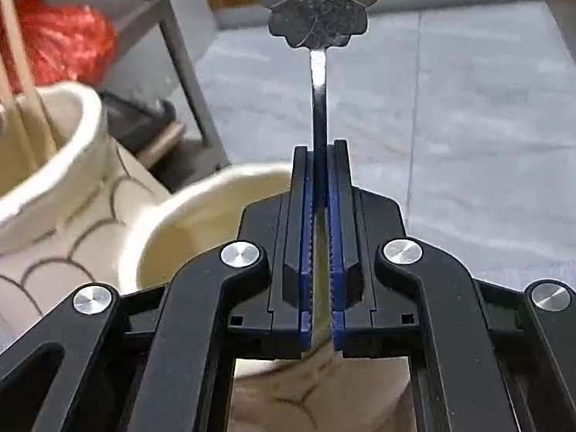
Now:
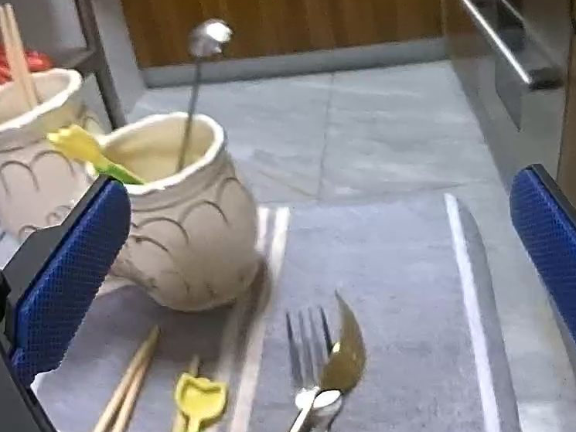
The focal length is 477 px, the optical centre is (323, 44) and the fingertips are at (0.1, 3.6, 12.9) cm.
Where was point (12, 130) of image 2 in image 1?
out of view
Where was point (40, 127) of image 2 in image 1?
[32, 222]
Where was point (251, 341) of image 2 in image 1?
out of view
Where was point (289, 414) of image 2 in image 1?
out of view
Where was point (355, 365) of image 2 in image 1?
out of view
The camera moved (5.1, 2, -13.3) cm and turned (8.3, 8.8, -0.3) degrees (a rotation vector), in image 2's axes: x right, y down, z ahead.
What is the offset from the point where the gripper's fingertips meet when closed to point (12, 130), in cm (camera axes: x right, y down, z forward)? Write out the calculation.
Match in image 1: out of view, so can't triangulate
Estimated depth ≈ 21.0 cm
Right of the camera ≈ -16.4 cm
Down from the camera ≈ 4.6 cm
Offset = (right, down, depth) - fingertips = (-16.4, 4.6, 21.0) - (0.1, 3.6, 12.9) = (-16.5, 1.0, 8.1) cm
Would closing now pinch that exact spot? no
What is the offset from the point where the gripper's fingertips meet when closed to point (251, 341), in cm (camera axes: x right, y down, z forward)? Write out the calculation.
Match in image 1: out of view, so can't triangulate
Estimated depth ≈ 22.2 cm
Right of the camera ≈ -3.9 cm
Down from the camera ≈ 16.2 cm
Offset = (right, down, depth) - fingertips = (-3.9, 16.2, 22.2) - (0.1, 3.6, 12.9) = (-4.0, 12.6, 9.3) cm
Would closing now pinch that exact spot? no
